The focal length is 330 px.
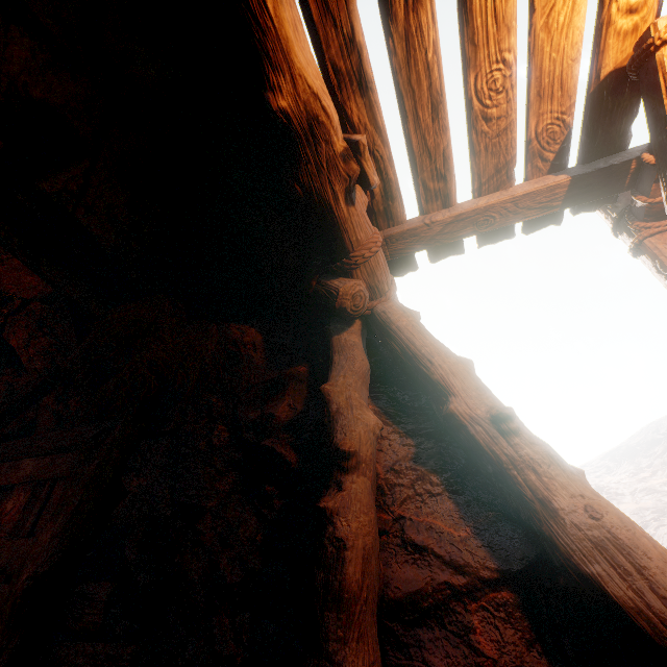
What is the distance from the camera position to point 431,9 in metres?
2.07

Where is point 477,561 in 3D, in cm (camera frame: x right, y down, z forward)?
(79, 124, 182)

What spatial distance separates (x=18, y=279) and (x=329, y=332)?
3.20m

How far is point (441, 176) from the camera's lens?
2.78 m

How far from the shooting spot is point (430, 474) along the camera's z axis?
2.20m

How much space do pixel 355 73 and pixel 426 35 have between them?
1.60 feet

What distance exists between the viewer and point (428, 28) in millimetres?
2129

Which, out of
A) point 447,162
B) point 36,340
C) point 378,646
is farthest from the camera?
point 36,340

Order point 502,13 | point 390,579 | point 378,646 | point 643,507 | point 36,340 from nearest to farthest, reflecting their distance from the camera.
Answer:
1. point 378,646
2. point 390,579
3. point 502,13
4. point 36,340
5. point 643,507

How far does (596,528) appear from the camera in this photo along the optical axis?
152 centimetres

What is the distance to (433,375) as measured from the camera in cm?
233

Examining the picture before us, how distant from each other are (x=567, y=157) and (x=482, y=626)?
3231 millimetres

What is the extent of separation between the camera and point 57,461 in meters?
3.12

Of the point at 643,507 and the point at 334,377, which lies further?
the point at 643,507

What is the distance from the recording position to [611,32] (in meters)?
2.12

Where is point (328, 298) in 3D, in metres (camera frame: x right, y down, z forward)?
(-0.04, -0.29, 2.76)

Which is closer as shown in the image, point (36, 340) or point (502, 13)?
point (502, 13)

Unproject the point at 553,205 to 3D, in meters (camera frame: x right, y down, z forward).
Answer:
(1.85, -1.07, 2.79)

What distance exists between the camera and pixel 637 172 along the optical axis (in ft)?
8.48

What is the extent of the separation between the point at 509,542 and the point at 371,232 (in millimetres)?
2284

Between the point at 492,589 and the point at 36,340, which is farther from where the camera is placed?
the point at 36,340

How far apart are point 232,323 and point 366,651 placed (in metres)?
2.67

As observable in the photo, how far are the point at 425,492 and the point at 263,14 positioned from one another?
283cm
